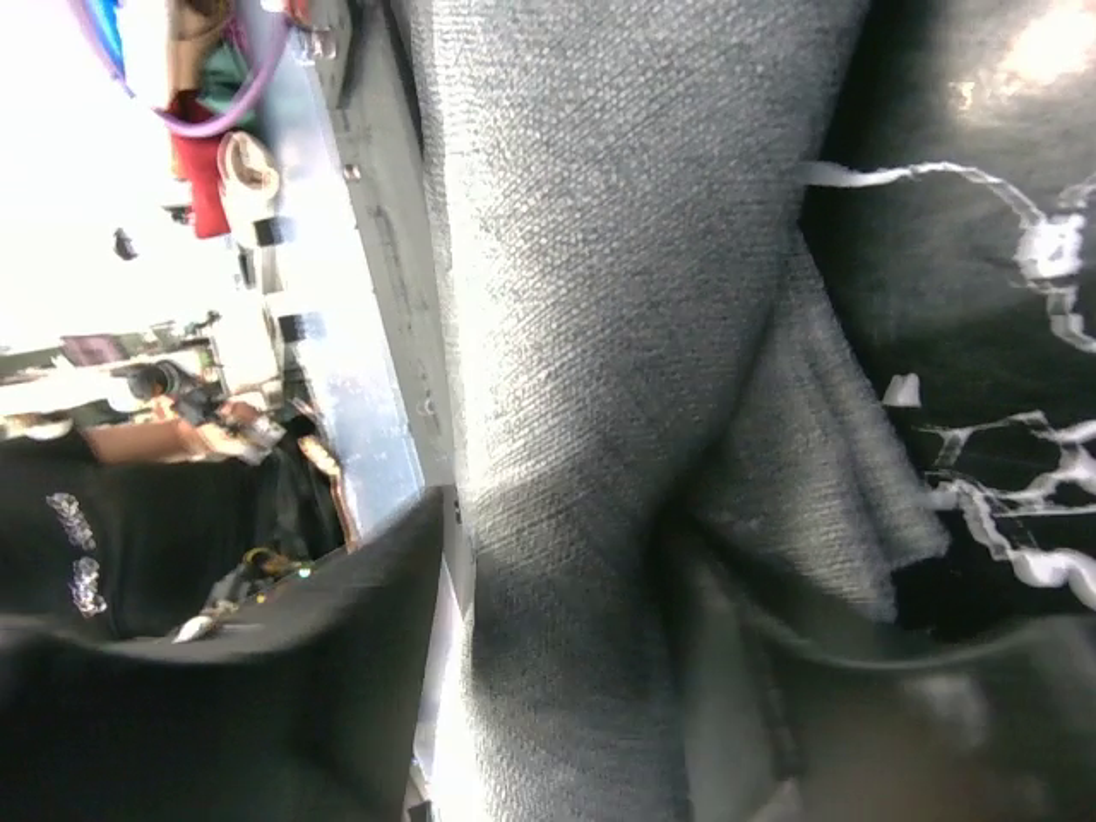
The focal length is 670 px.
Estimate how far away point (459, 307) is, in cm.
10.6
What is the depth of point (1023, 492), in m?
0.081
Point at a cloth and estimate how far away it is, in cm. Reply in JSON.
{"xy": [619, 144], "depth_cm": 8.3}
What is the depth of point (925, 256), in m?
0.085
